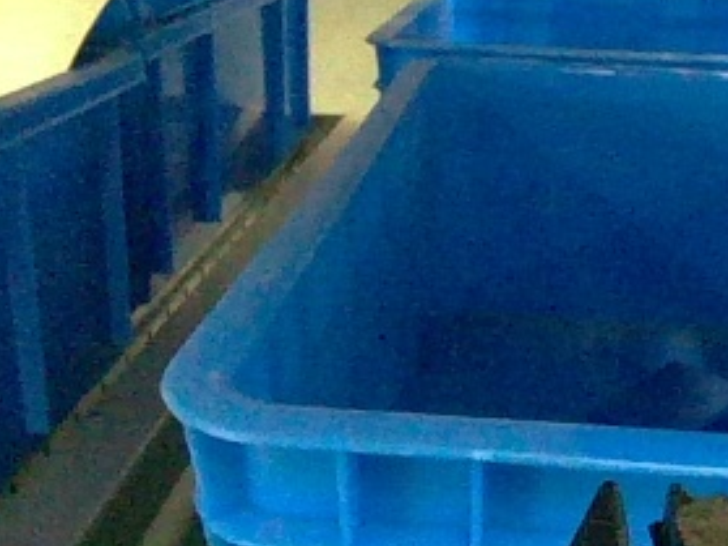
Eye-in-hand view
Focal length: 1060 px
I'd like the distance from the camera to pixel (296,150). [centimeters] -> 99.6 centimeters
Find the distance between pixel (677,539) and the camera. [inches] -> 3.4 inches
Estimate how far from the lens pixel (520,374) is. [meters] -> 0.574 meters
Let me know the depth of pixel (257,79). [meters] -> 0.905 meters
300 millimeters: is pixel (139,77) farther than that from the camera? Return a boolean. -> True
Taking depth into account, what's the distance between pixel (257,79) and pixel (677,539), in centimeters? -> 84.6 centimeters
